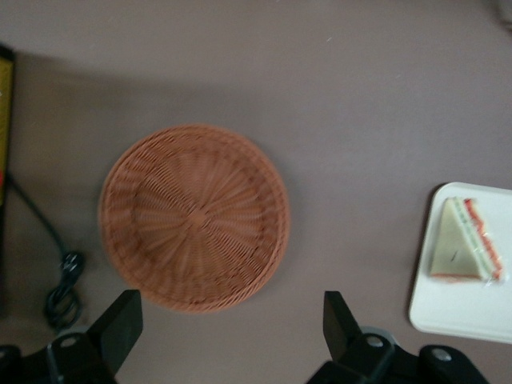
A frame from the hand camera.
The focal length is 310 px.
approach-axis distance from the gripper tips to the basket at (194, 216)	35.3cm
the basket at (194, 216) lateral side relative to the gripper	left
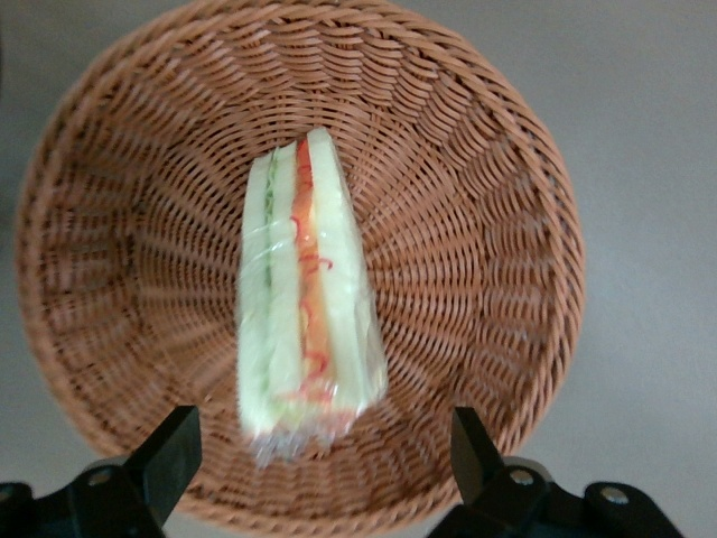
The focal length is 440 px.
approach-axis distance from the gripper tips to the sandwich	0.9cm
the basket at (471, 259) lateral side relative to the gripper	right
